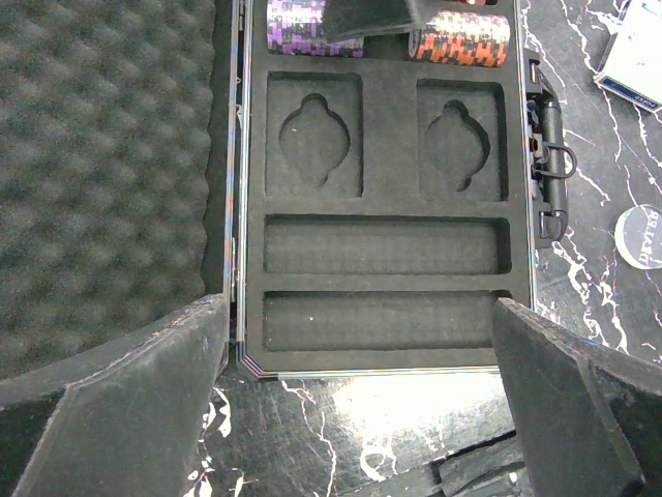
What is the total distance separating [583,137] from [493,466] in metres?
0.294

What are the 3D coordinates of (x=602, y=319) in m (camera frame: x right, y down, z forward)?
(0.233, 0.061, 0.365)

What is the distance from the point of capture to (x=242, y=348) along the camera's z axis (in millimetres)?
293

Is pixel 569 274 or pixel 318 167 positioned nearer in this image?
pixel 318 167

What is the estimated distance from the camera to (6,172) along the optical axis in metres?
0.229

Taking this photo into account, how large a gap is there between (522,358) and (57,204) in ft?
0.783

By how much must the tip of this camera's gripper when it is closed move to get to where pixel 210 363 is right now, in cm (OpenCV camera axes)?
(-4.5, 1.5, -1.3)

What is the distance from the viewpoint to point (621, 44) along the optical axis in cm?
37.9

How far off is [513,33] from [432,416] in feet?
1.000

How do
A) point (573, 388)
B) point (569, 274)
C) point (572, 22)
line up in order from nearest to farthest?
1. point (573, 388)
2. point (569, 274)
3. point (572, 22)

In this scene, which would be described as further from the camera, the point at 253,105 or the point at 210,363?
the point at 253,105

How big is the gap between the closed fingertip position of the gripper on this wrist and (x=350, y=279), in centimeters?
15.2

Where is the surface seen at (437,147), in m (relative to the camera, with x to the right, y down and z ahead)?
(0.082, -0.077, 0.339)

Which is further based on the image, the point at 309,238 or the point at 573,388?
the point at 309,238

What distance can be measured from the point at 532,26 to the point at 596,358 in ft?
1.325

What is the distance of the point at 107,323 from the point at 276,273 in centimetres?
11.0

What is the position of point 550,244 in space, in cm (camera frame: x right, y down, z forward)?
(16.7, -0.3, 32.7)

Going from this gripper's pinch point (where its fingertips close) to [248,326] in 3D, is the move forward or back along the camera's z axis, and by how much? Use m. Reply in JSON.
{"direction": "forward", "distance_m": 0.146}

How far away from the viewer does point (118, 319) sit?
0.261 meters

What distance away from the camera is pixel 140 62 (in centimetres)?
28.4

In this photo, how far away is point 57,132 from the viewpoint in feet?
0.812

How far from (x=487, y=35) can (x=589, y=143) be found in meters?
0.149

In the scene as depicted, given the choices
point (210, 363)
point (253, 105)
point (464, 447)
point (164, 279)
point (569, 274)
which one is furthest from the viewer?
point (569, 274)

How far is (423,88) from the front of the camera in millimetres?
331

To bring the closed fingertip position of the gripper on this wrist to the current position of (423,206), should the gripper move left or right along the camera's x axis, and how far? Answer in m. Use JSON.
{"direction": "right", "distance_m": 0.056}

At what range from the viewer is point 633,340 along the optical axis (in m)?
0.364

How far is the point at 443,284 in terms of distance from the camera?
0.304 m
